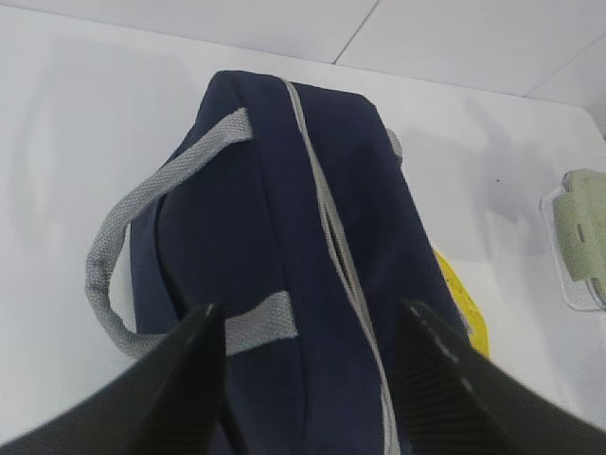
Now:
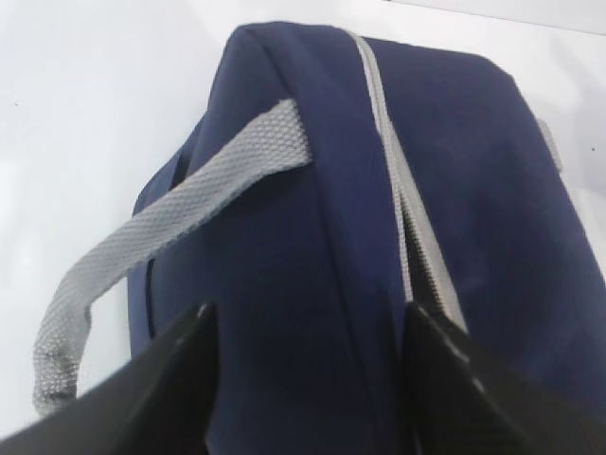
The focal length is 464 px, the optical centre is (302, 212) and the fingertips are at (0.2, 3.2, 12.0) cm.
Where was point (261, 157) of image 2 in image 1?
[227, 135]
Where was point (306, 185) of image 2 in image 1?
[251, 150]
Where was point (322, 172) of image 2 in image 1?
[261, 145]
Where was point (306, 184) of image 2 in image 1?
[251, 149]
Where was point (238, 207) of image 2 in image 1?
[214, 163]
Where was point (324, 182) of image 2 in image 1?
[262, 149]
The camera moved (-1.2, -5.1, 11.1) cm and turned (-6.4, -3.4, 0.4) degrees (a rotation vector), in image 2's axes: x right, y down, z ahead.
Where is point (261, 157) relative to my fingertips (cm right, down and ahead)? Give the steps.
In image 1: (227, 135)
Lens distortion: small
Corrected for the turn = (227, 135) rotated by (6.4, 3.4, -0.4) degrees = (253, 82)
Parallax in y = 82 - 157 = -75 px
Pixels from centre = 82 - 212 = -130 px
Depth = (focal length × move down - pixels from centre × move ahead) / parallax = (464 × (-5.1) - (-130) × 11.1) / (-75) = (-2366.4 - (-1443)) / (-75) = -923.4 / (-75) = 12.3 cm
Right of the camera = (x - centre x) × depth / focal length = (261 - 302) × 12.3 / 464 = -1.1 cm
Down from the camera = (y - centre y) × depth / focal length = (157 - 212) × 12.3 / 464 = -1.5 cm
From the fingertips = (right, down, depth) - fingertips = (-1.1, -1.5, 12.3) - (0.2, 3.2, 12.0) = (-1.3, -4.7, 0.3) cm
Is that point where the fingertips would close? no
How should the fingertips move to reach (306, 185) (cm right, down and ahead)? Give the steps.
In image 1: (251, 150)
Lens distortion: small
Corrected for the turn = (251, 150) rotated by (6.4, 3.4, -0.4) degrees = (277, 97)
Parallax in y = 97 - 185 = -88 px
Pixels from centre = 97 - 212 = -115 px
Depth = (focal length × move down - pixels from centre × move ahead) / parallax = (464 × (-5.1) - (-115) × 11.1) / (-88) = (-2366.4 - (-1276.5)) / (-88) = -1089.9 / (-88) = 12.4 cm
Right of the camera = (x - centre x) × depth / focal length = (306 - 302) × 12.4 / 464 = 0.1 cm
Down from the camera = (y - centre y) × depth / focal length = (185 - 212) × 12.4 / 464 = -0.7 cm
From the fingertips = (right, down, depth) - fingertips = (0.1, -0.7, 12.4) - (0.2, 3.2, 12.0) = (-0.1, -3.9, 0.4) cm
Is that point where the fingertips would close? no
